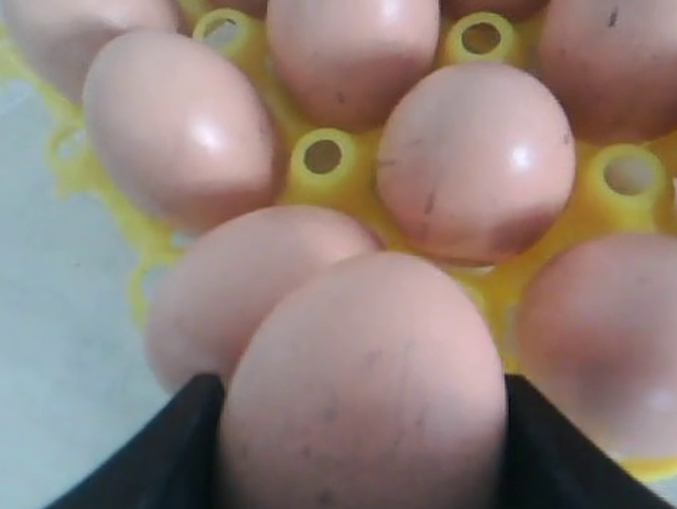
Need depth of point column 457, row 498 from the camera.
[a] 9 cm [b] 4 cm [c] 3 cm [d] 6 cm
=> a
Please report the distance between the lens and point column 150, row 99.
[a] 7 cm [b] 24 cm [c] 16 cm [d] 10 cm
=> c
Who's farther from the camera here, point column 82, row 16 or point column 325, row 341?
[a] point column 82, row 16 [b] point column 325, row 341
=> a
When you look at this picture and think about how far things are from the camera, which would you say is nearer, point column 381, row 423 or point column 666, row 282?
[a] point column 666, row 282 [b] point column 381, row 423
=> b
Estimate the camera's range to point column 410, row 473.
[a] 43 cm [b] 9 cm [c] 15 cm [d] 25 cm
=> b
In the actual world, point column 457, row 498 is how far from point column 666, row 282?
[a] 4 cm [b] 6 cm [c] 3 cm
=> b
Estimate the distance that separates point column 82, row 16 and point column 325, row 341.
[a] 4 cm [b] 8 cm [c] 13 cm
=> c
